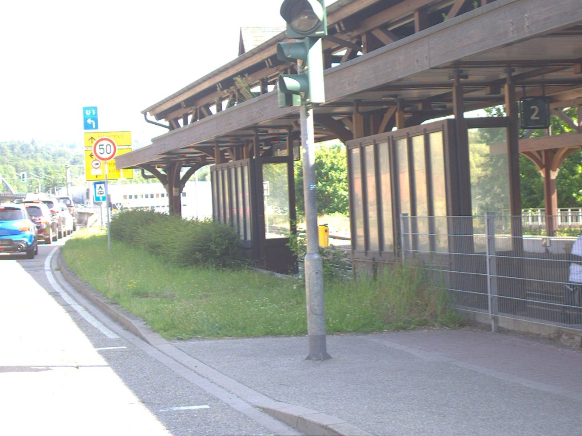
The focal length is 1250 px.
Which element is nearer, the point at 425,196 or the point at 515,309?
the point at 515,309

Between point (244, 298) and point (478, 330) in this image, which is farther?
point (244, 298)

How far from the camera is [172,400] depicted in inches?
374

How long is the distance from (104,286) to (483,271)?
6.86m

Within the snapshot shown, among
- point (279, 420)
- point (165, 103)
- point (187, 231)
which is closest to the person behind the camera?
point (279, 420)

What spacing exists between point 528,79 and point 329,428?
968 centimetres

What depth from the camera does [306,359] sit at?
37.9 feet

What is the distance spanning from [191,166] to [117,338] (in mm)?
26467

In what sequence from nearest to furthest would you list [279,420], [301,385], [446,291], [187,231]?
[279,420] < [301,385] < [446,291] < [187,231]

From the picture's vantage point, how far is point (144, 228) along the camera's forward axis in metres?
32.2

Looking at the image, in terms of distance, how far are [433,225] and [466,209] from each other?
19.3 inches

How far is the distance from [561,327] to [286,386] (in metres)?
3.26

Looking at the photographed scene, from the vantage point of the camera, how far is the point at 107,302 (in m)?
17.3

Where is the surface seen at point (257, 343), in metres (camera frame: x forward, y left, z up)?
(12.72, 0.34, -1.27)

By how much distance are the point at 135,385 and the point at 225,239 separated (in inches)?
500

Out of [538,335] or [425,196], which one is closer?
[538,335]

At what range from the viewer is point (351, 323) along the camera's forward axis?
1357 centimetres

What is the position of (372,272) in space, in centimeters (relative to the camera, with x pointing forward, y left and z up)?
(1589, -103, -69)

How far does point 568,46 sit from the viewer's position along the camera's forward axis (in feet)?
41.8

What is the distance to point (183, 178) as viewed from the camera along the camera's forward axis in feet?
134

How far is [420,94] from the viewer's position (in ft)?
58.1

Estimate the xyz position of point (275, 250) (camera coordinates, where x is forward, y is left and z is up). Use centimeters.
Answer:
(2436, 30, -63)

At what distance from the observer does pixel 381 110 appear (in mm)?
21196
